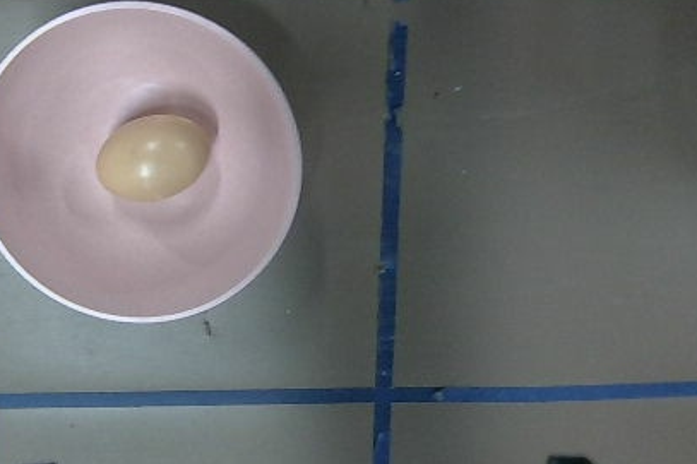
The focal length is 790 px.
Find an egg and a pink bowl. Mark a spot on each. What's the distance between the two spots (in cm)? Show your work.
Egg: pixel (154, 156), depth ≈ 38.3 cm
Pink bowl: pixel (105, 65), depth ≈ 39.4 cm
Gap across the image ≈ 5.2 cm
Depth gap = 39.4 - 38.3 = 1.1 cm
Straight-line distance = √(gap across the image² + depth gap²) = √(5.2² + 1.1²) = 5.3 cm
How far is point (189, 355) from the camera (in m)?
0.458
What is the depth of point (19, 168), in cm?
38.6
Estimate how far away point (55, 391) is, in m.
0.462
